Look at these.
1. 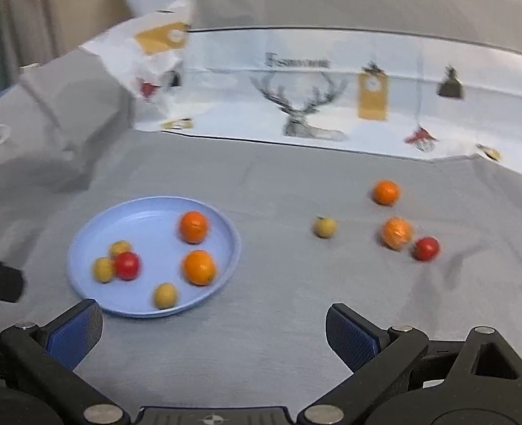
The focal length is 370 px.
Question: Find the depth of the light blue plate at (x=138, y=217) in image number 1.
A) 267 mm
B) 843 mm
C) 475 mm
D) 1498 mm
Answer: C

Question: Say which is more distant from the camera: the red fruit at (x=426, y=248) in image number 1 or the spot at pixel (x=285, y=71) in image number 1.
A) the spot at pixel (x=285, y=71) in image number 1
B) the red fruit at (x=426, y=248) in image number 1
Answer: A

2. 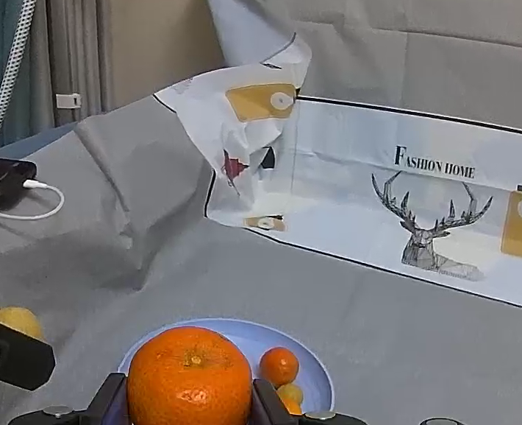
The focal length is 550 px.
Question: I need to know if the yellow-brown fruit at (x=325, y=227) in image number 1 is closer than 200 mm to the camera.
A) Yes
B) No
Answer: B

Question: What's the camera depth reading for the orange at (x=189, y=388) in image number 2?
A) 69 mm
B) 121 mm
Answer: B

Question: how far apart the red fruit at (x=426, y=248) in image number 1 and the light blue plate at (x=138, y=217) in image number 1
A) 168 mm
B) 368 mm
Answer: B

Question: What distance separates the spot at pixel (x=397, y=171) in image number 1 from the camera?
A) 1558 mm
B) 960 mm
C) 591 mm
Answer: C

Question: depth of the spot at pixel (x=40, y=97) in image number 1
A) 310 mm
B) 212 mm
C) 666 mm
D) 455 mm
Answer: D

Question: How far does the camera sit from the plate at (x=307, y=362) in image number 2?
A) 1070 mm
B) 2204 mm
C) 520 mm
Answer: C

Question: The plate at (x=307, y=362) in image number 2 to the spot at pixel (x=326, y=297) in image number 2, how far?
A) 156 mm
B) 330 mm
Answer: A

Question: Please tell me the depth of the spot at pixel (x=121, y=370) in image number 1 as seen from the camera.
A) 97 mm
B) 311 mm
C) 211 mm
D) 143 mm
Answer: B

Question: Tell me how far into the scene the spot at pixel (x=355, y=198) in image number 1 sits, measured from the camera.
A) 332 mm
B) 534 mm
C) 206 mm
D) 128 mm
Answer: B

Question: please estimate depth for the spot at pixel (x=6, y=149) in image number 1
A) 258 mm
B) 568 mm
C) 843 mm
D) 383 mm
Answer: D

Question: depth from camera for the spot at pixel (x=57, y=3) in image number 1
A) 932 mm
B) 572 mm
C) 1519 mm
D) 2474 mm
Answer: A

